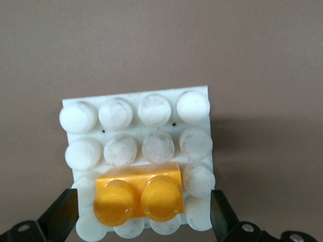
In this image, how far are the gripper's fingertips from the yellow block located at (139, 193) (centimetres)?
0.5 cm
